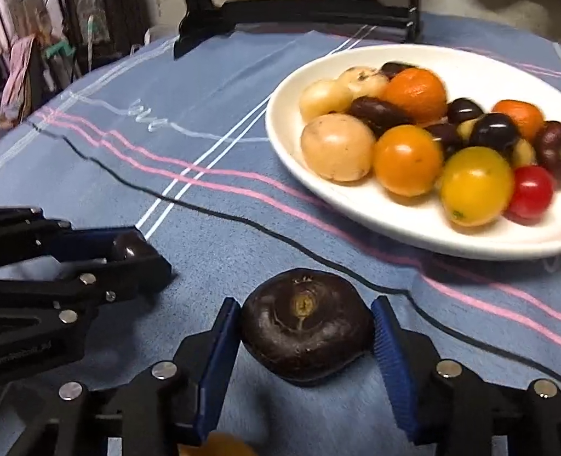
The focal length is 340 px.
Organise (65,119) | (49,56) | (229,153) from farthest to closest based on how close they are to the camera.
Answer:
(49,56) > (65,119) > (229,153)

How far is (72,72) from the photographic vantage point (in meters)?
1.566

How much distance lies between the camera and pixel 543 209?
0.456 ft

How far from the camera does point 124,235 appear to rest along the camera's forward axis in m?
0.173

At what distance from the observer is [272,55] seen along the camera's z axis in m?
0.367

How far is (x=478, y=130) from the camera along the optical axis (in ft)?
0.523

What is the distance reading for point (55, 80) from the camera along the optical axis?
176.8 centimetres

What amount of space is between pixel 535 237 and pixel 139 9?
1.739 metres

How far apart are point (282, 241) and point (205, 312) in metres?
0.054

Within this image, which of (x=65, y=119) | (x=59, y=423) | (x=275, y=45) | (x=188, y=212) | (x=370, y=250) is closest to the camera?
(x=59, y=423)

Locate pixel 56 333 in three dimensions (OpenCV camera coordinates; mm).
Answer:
(-76, 35, 91)

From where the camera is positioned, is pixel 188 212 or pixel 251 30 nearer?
pixel 188 212

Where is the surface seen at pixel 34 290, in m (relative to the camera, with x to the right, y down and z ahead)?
(-0.095, 0.024, 0.103)

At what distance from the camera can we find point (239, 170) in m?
0.224

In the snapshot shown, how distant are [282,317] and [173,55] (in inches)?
18.90

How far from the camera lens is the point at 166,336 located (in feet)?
0.489

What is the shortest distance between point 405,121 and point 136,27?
1.623 meters

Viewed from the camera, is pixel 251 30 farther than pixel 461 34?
Yes

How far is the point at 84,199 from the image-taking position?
9.15 inches

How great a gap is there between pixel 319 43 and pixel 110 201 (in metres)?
0.330

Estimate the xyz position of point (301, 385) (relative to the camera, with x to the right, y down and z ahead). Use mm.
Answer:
(7, 63, 125)

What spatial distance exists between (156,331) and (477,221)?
0.538ft

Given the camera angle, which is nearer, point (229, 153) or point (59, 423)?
point (59, 423)
